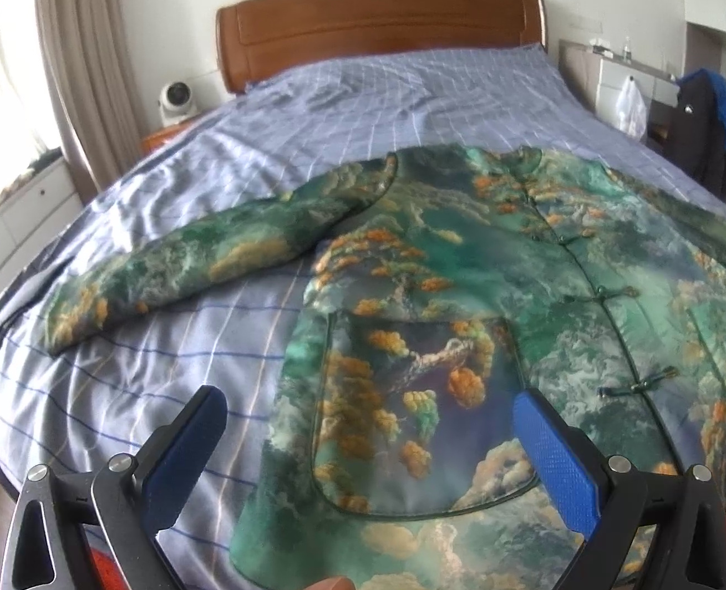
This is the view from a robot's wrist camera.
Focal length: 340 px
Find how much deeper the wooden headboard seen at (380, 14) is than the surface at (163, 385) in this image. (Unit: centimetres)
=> 110.2
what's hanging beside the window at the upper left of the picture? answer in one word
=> curtain
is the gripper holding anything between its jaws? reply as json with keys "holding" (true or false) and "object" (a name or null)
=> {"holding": false, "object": null}
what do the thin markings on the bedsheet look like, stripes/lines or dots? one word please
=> lines
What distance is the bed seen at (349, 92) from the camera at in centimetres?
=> 119.3
